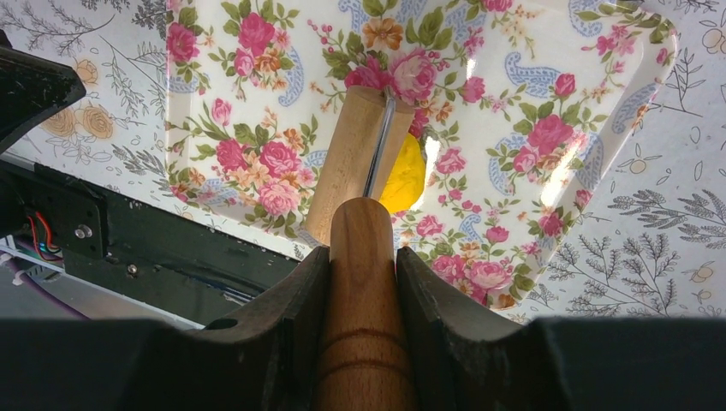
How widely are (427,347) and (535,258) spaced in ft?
0.717

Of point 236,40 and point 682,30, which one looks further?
point 236,40

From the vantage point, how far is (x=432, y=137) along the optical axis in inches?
9.89

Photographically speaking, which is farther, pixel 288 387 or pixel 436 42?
pixel 436 42

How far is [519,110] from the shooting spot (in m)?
0.233

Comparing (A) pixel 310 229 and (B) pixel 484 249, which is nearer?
(A) pixel 310 229

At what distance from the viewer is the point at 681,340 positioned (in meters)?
0.032

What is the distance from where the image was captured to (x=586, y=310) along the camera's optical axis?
0.958ft

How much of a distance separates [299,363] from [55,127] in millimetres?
353

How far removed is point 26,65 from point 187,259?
232mm

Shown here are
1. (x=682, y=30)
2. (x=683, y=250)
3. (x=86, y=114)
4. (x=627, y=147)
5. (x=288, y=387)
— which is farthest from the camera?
(x=86, y=114)

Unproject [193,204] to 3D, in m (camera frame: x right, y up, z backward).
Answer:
(-0.141, 0.004, -0.299)

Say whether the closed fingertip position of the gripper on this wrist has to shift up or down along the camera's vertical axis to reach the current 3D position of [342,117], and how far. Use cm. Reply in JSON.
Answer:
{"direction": "up", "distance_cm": 6.9}

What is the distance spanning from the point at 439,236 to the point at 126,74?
269mm

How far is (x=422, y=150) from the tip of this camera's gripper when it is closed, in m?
0.125

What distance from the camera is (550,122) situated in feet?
0.764

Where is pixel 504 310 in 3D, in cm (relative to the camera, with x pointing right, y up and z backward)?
(11.5, -8.4, -30.6)

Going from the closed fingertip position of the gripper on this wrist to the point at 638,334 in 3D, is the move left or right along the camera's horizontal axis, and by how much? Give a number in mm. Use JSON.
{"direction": "right", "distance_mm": 25}

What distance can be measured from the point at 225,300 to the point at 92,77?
0.715ft

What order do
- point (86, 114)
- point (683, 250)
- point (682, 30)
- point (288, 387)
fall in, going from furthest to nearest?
point (86, 114)
point (683, 250)
point (682, 30)
point (288, 387)

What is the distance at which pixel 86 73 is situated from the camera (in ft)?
0.932

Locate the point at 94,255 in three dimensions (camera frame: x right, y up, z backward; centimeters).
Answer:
(-26.7, -4.5, -36.0)

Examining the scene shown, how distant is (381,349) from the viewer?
98 mm

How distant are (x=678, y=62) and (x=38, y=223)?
0.522m

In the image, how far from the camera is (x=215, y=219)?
32.3 centimetres

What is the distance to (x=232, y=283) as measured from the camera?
0.351 meters

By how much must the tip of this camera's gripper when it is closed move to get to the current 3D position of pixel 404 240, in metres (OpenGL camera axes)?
(0.031, -0.006, -0.142)
